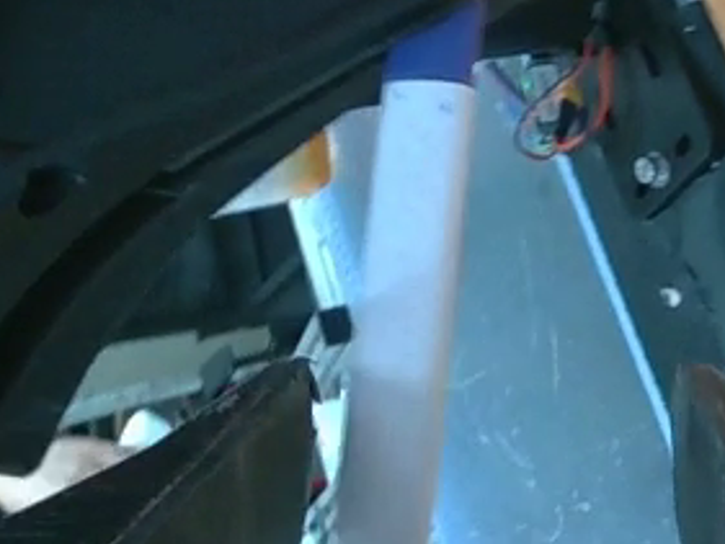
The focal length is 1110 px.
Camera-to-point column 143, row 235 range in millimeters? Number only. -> 168
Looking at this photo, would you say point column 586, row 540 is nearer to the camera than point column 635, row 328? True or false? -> False.
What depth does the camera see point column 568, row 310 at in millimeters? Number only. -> 507
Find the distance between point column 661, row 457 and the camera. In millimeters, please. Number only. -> 455
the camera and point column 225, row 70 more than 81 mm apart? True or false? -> True.
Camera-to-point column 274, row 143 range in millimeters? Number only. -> 170
